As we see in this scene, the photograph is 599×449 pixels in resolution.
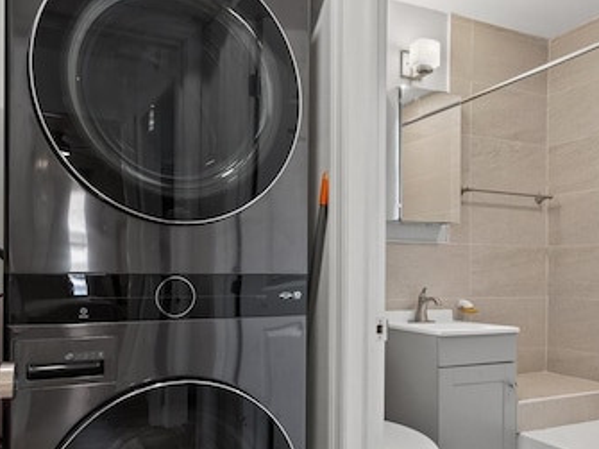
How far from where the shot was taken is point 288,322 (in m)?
1.22

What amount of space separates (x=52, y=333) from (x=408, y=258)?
2.20 metres

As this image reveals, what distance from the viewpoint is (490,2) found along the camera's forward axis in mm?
3077

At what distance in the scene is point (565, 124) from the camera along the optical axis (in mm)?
3401

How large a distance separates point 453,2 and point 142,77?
2460 millimetres

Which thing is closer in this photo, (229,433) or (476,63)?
(229,433)

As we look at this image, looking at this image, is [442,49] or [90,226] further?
[442,49]

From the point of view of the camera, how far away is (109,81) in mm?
1085

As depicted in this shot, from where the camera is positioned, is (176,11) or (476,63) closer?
(176,11)

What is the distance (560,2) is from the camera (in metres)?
3.12

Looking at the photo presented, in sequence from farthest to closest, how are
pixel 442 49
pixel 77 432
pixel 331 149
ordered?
1. pixel 442 49
2. pixel 331 149
3. pixel 77 432

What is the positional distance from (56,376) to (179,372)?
10.0 inches

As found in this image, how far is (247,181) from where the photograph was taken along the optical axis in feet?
3.91

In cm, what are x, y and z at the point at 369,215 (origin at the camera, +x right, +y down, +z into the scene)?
(17, -2, 128)

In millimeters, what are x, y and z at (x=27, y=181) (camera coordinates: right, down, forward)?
(-540, -84, 981)

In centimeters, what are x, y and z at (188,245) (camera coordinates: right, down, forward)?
(-25, 5, 112)

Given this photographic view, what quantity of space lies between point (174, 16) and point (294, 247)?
0.59 metres

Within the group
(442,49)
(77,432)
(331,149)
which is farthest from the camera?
(442,49)

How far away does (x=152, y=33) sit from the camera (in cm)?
113

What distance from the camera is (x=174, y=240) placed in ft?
3.64

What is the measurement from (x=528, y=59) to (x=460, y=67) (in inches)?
23.1

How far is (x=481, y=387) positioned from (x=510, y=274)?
3.45 feet

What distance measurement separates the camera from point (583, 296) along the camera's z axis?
318cm
